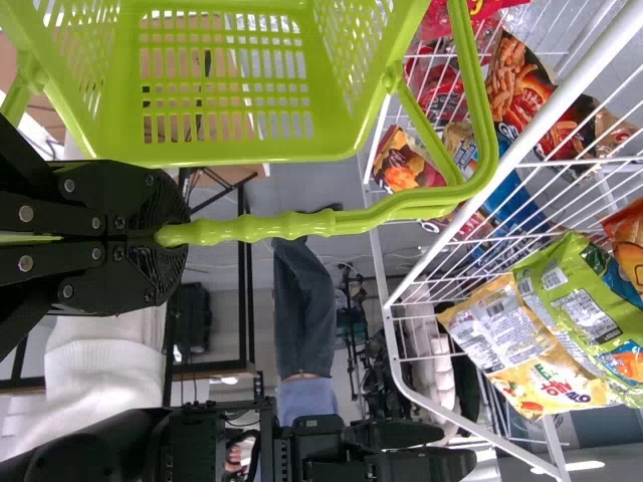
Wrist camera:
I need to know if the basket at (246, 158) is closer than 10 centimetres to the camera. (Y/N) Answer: N
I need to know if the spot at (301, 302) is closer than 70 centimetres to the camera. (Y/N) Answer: N
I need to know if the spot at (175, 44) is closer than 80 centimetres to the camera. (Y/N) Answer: Y
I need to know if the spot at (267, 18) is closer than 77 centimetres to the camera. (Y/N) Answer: Y
